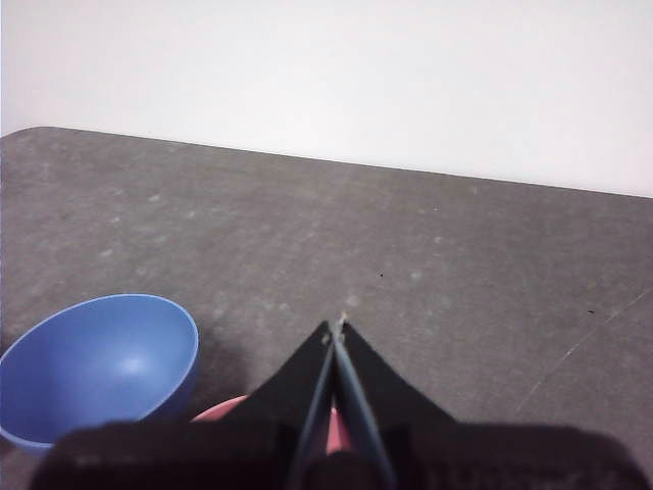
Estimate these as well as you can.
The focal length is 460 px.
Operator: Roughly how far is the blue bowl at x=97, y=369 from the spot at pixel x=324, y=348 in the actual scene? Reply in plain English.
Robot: 37.7cm or so.
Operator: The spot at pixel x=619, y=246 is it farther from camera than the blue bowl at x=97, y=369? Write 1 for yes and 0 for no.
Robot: 1
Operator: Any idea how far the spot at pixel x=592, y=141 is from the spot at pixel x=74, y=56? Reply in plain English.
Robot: Just about 90.2cm.
